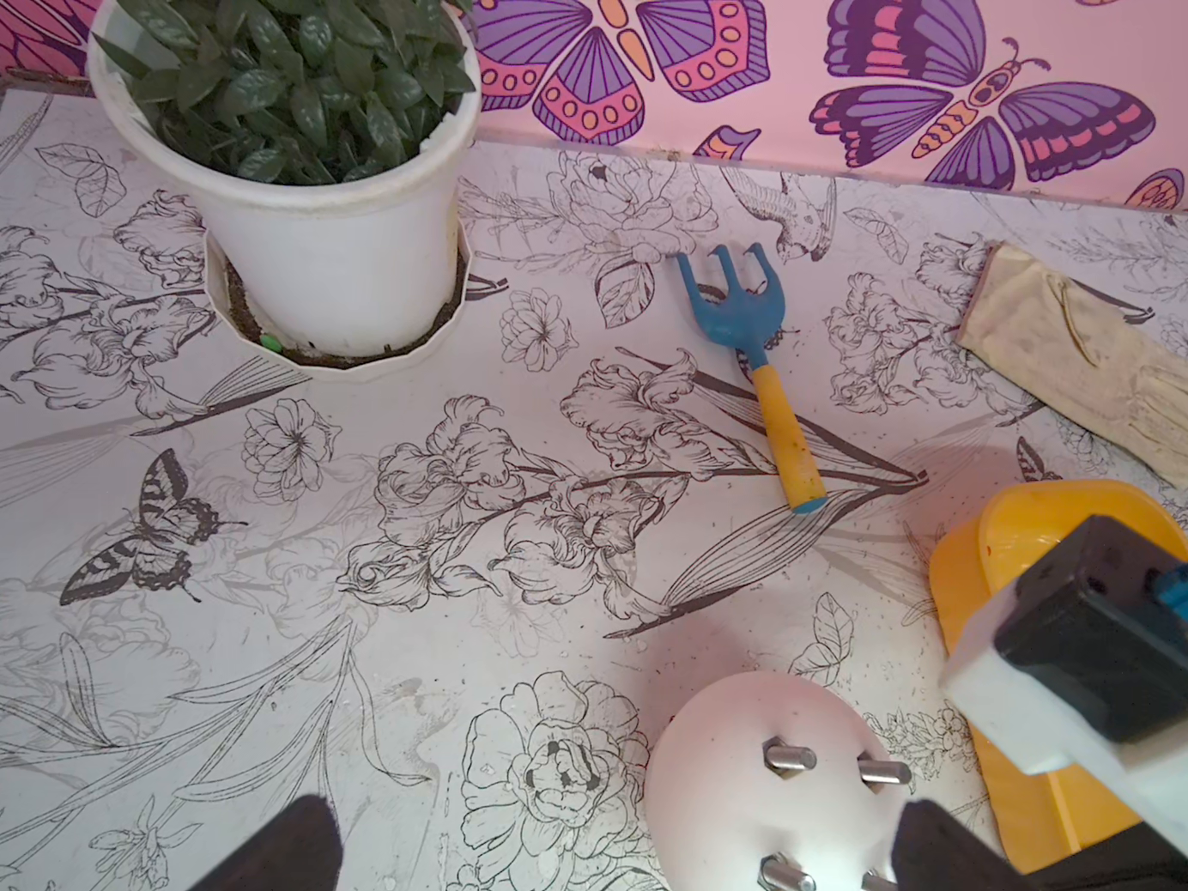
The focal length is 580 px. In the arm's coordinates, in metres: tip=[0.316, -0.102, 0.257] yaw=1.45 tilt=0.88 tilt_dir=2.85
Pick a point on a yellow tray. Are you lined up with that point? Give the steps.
Yellow tray: at (1062, 813)
Where the gripper would land if it went straight down: (531, 786)
Gap right in the picture ≈ 0.272 m
Gap up in the picture ≈ -0.014 m
Picture right, in the arm's axes = (cos(yaw), sin(yaw)) = (cos(1.45), sin(1.45)) = (0.121, 0.993)
Picture up, in the arm's axes = (-sin(yaw), cos(yaw)) = (-0.993, 0.121)
Move = gap right × picture right + gap up × picture up = 0.272 × (0.121, 0.993) + (-0.014) × (-0.993, 0.121) = (0.047, 0.268) m
Goal = tip + move = (0.316, -0.102) + (0.047, 0.268) = (0.363, 0.166) m
Length of the move = √(0.047² + 0.268²) = 0.272 m
Lined up (within 0.02 m)? 0.272 ≥ 0.02, so no
